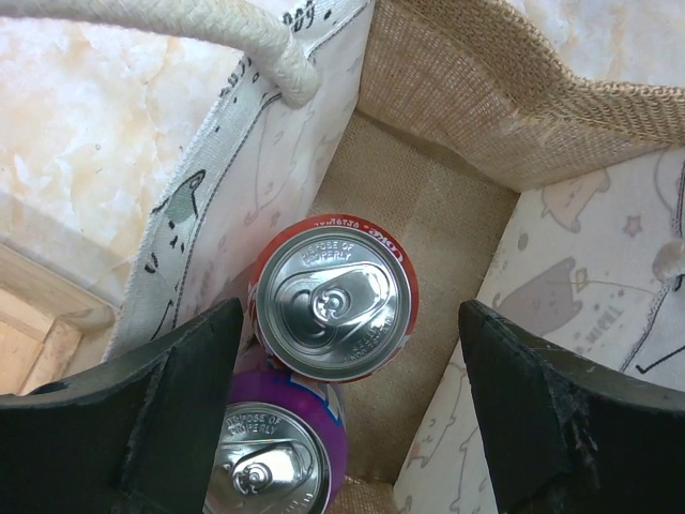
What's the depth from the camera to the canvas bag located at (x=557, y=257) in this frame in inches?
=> ~7.4 inches
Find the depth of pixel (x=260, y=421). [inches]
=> ~5.6 inches
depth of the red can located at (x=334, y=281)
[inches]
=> ~5.7 inches
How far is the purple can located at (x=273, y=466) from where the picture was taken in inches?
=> ~5.6 inches
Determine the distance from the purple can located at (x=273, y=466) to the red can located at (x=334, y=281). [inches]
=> ~2.6 inches
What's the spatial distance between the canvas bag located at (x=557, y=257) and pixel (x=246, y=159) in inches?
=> ~5.7 inches
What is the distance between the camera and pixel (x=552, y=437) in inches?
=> ~3.2 inches
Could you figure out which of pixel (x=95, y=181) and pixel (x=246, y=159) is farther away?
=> pixel (x=95, y=181)
